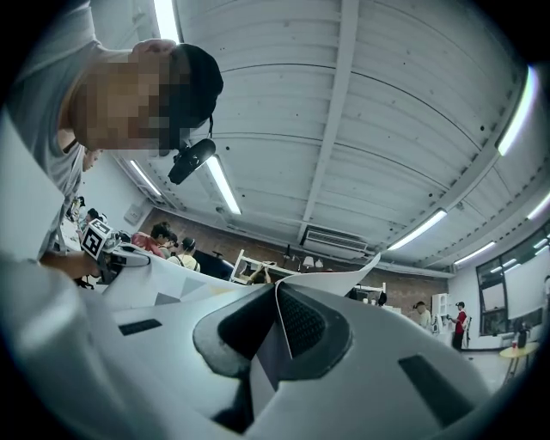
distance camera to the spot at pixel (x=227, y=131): 1445 millimeters
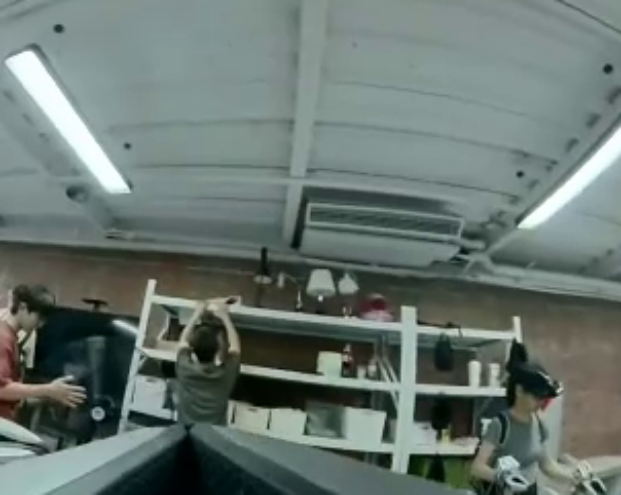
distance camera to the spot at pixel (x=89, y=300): 2224 millimeters
